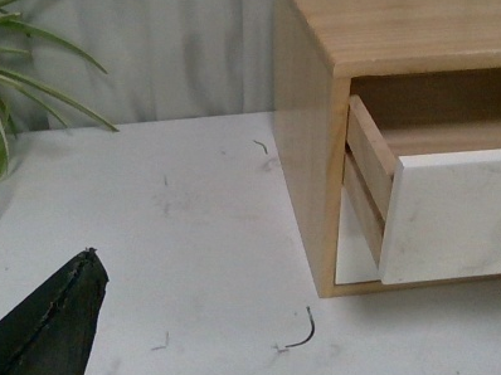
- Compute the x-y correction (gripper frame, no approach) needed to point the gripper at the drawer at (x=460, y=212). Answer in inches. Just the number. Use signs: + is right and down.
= 3.8, 3.4
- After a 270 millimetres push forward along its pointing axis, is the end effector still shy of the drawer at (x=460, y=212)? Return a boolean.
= false
